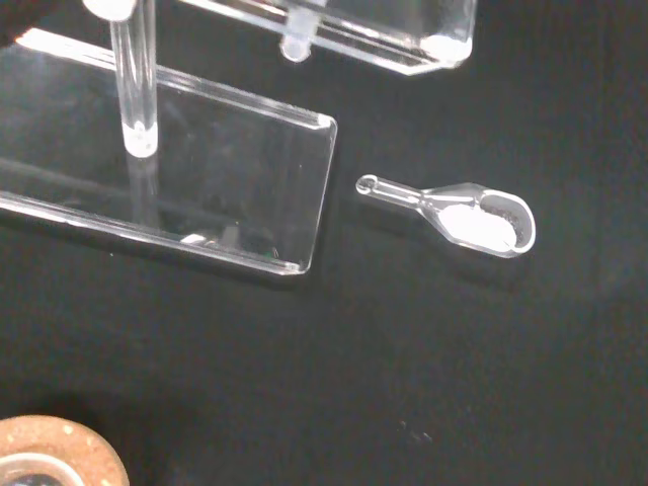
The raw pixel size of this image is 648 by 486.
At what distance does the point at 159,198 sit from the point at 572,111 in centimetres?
26.8

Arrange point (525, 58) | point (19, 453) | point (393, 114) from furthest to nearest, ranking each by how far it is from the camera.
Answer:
point (525, 58) > point (393, 114) > point (19, 453)

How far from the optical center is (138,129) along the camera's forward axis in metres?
0.29

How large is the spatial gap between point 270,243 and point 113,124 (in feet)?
0.33

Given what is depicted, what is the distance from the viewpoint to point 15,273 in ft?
0.96

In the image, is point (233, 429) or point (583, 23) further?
point (583, 23)

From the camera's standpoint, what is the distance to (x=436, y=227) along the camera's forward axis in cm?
35.3

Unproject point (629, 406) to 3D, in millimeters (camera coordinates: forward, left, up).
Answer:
(354, -172, -92)

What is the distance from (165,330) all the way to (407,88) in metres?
0.20

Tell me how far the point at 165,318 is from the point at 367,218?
121 millimetres

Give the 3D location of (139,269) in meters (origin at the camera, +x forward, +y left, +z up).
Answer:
(0.306, 0.092, -0.013)

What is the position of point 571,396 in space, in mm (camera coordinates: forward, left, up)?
(347, -136, -85)

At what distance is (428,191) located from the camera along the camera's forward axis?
1.155 ft

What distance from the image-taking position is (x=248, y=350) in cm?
30.8

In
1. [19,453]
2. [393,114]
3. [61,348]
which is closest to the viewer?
[19,453]

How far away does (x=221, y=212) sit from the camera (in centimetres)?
32.4

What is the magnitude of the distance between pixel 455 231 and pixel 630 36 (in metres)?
0.21

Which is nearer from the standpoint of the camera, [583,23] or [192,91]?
[192,91]

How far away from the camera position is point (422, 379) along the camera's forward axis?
32.7 cm

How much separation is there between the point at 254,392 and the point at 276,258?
0.226ft

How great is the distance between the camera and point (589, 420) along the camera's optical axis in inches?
13.60

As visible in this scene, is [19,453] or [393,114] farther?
[393,114]

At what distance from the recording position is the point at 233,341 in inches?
12.12
